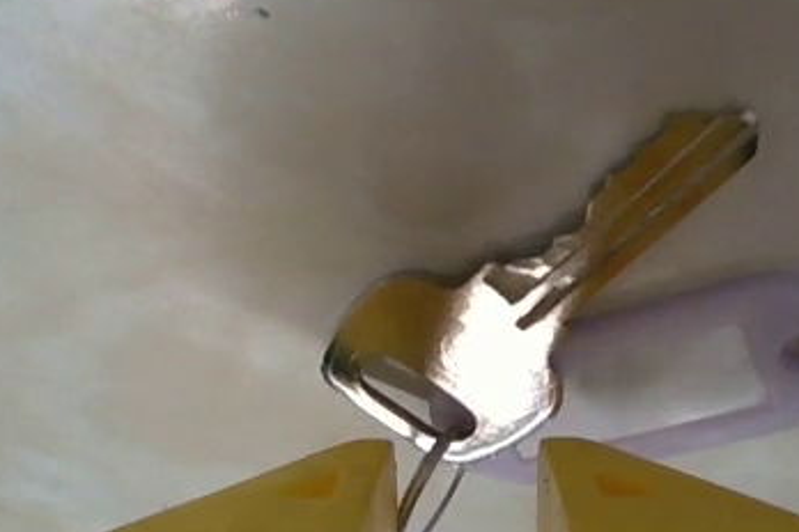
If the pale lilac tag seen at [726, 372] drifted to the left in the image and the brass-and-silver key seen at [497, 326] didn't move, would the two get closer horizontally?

yes

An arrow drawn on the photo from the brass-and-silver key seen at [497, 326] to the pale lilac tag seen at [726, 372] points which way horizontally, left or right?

right

